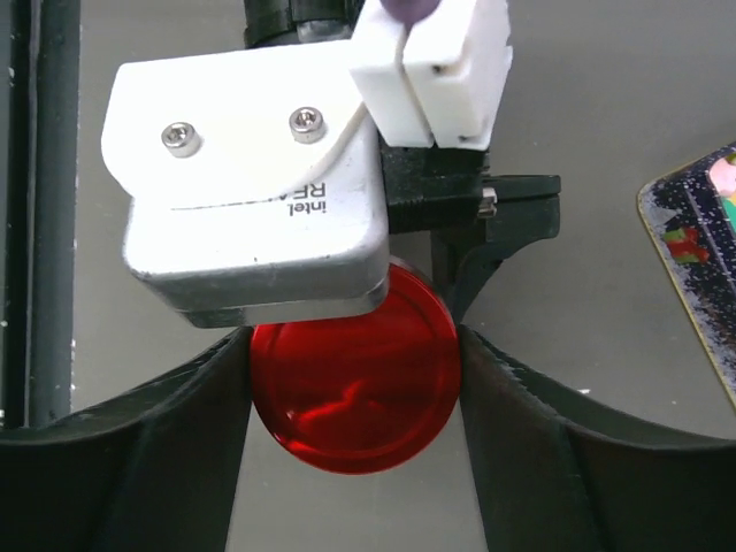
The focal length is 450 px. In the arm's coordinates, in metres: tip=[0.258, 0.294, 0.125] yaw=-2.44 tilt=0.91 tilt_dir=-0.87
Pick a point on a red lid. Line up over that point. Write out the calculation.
Red lid: pixel (353, 393)
Spot straight below the gripper: (356, 340)
Error right in the image ≈ 0.000 m
Error up in the image ≈ -0.014 m
Image right, in the arm's axes = (cos(yaw), sin(yaw)) = (cos(-2.44), sin(-2.44)) = (-0.764, -0.645)
Image up, in the arm's axes = (-sin(yaw), cos(yaw)) = (0.645, -0.764)
Move = error right · image right + error up · image up = 0.000 · (-0.764, -0.645) + (-0.014) · (0.645, -0.764) = (-0.009, 0.011) m
New position = tip + move = (0.258, 0.294) + (-0.009, 0.011) = (0.249, 0.305) m
Distance to move = √((-0.009)² + 0.011²) = 0.014 m
Lined up already (within 0.02 m)? 0.014 < 0.02, so yes
